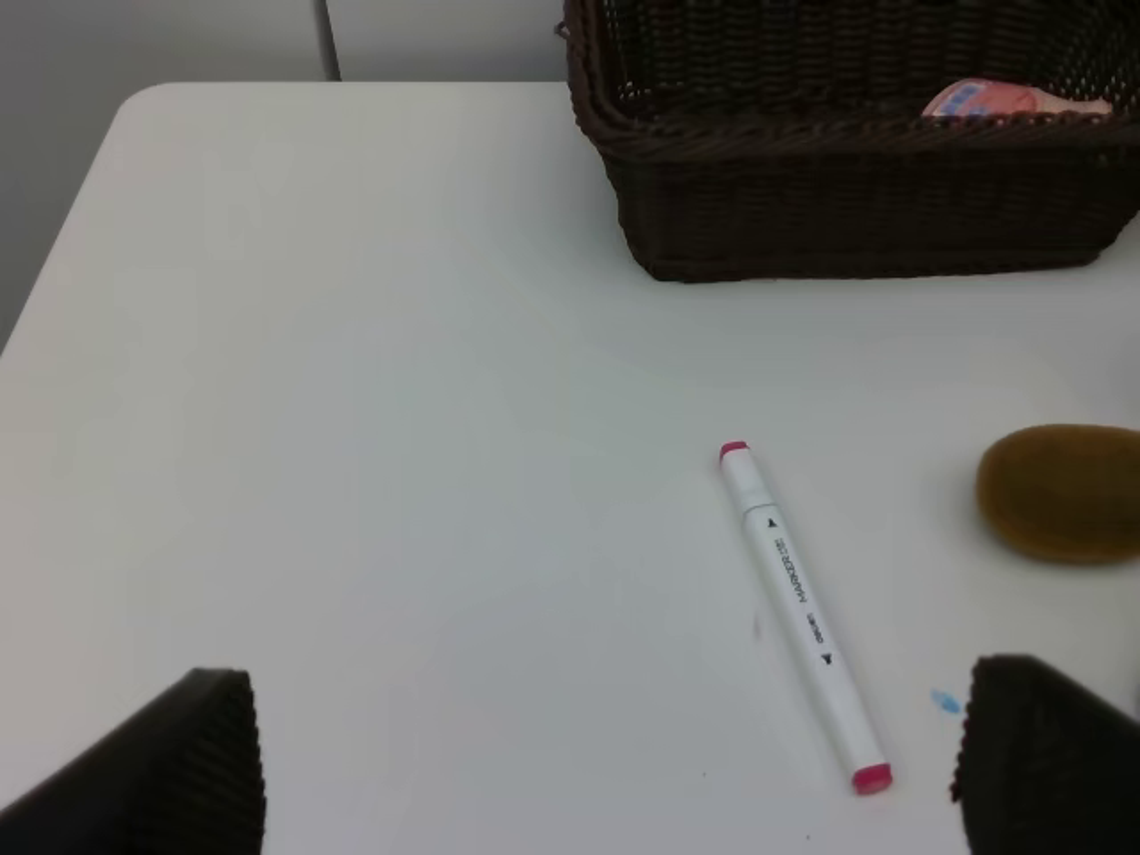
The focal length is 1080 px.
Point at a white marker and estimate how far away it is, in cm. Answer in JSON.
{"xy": [802, 611], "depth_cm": 40.6}
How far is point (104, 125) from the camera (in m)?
0.76
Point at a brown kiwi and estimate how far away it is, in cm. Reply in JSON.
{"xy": [1064, 494], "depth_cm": 42.8}
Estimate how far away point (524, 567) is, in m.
0.44
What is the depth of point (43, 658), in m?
0.41
